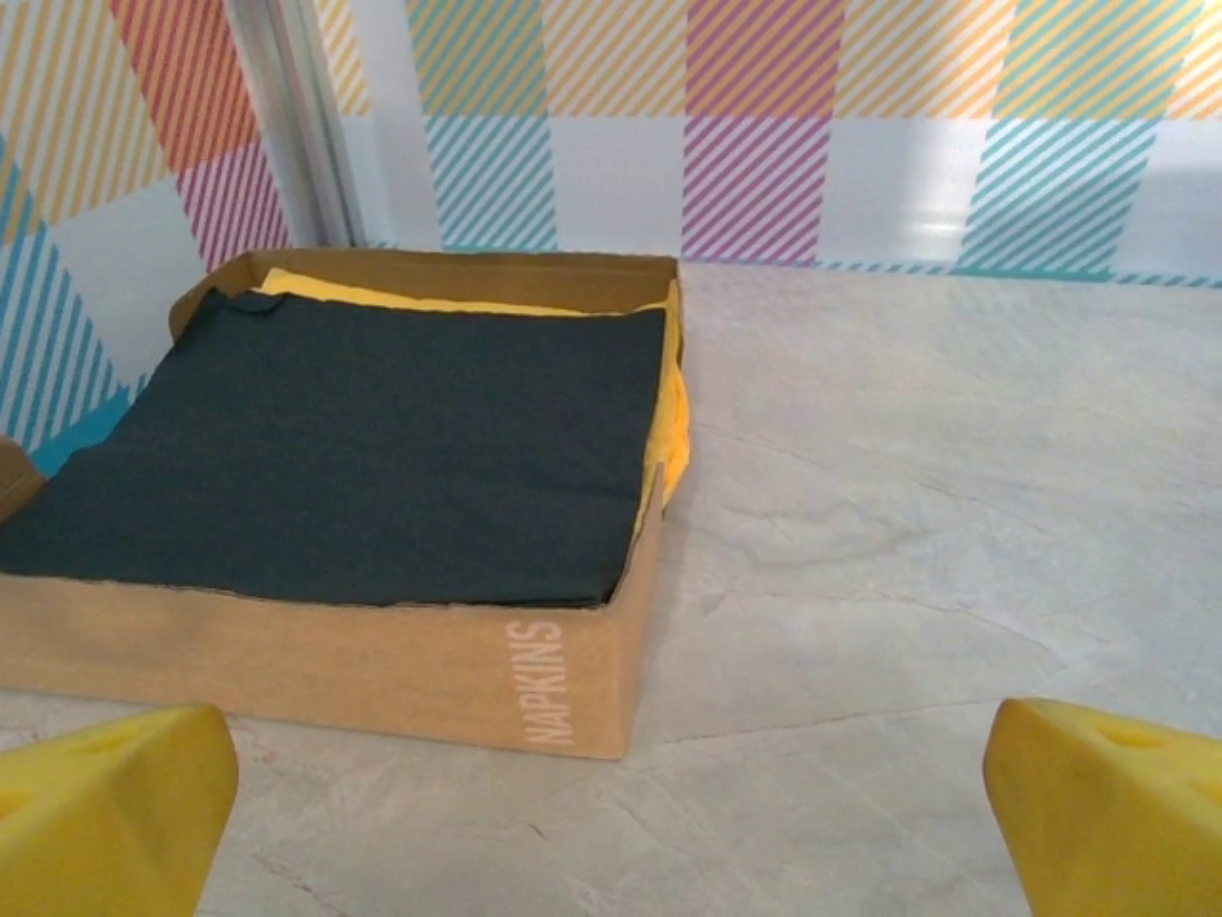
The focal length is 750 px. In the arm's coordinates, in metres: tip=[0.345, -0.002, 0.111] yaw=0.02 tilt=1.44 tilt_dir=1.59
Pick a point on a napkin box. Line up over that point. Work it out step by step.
Napkin box: at (382, 650)
Spot straight below the gripper: below the picture
Gap right in the picture ≈ -0.053 m
Gap up in the picture ≈ 0.065 m
Picture right, in the arm's axes = (cos(yaw), sin(yaw)) = (cos(0.02), sin(0.02)) = (1.000, 0.020)
Picture up, in the arm's axes = (-sin(yaw), cos(yaw)) = (-0.020, 1.000)
Move = gap right * picture right + gap up * picture up = -0.053 * (1.000, 0.020) + 0.065 * (-0.020, 1.000) = (-0.054, 0.064) m
Goal = tip + move = (0.345, -0.002) + (-0.054, 0.064) = (0.291, 0.062) m
Length of the move = sqrt((-0.054)^2 + 0.064^2) = 0.084 m
Lined up already (within 0.02 m)? 0.084 >= 0.02, so no
